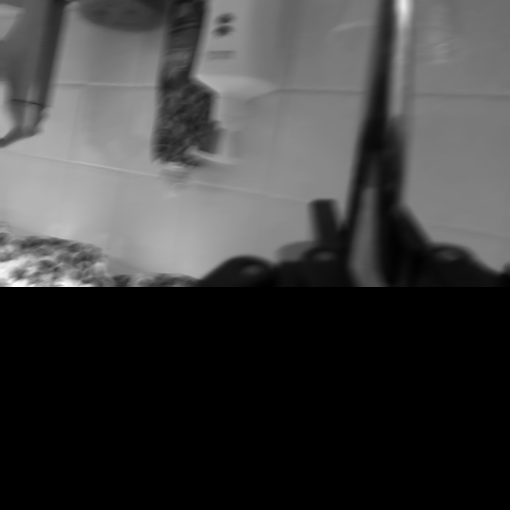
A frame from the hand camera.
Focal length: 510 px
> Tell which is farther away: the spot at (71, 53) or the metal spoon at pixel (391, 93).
the spot at (71, 53)
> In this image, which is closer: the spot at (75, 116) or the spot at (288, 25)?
the spot at (288, 25)
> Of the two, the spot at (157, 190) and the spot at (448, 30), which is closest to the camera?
the spot at (448, 30)
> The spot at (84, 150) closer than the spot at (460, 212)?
nope
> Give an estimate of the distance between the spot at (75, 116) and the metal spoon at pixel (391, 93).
about 0.638 m
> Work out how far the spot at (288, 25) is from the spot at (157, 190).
about 0.245 m
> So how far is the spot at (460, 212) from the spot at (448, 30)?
about 0.151 m
